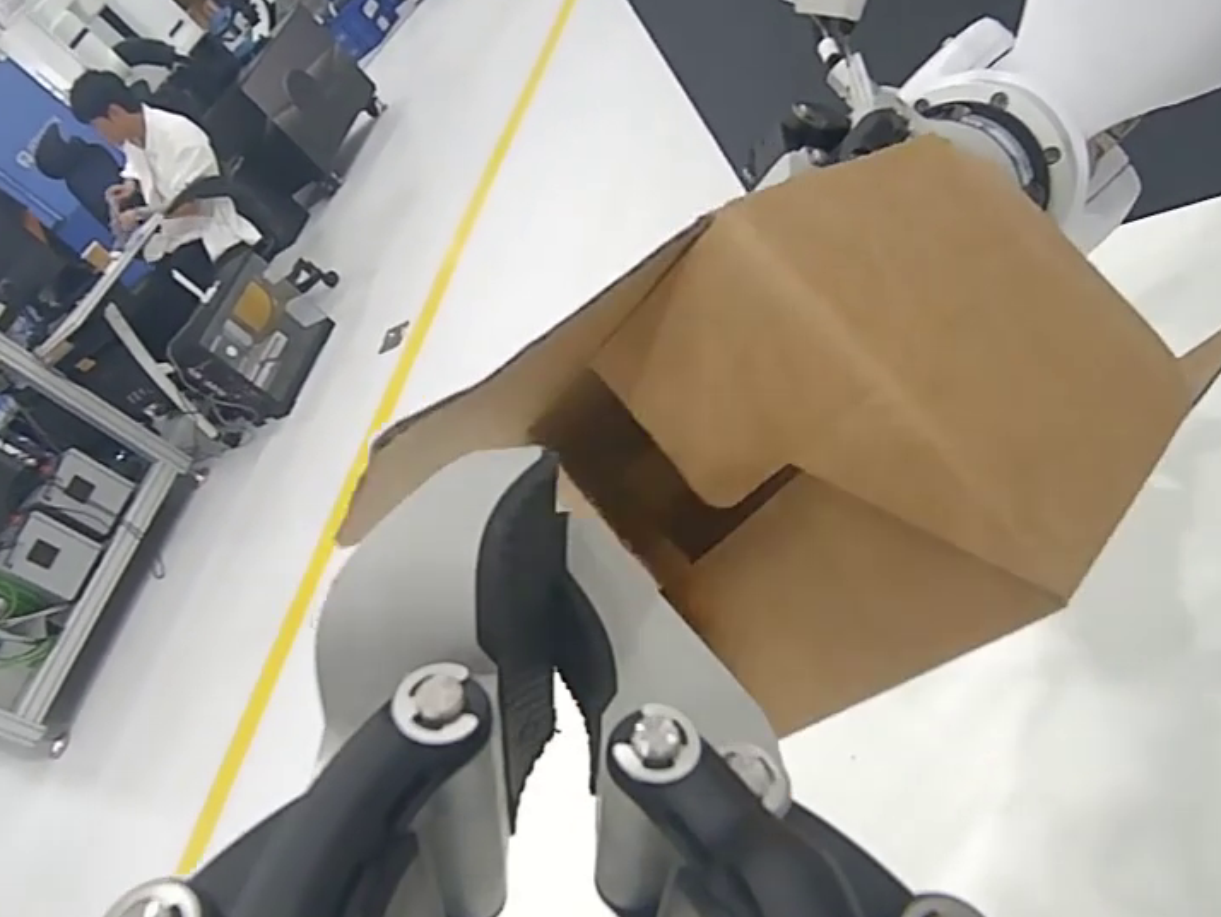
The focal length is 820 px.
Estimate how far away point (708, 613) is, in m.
0.167
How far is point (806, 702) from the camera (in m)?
0.164
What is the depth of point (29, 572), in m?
2.787
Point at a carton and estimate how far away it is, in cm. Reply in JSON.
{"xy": [902, 385], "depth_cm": 12.3}
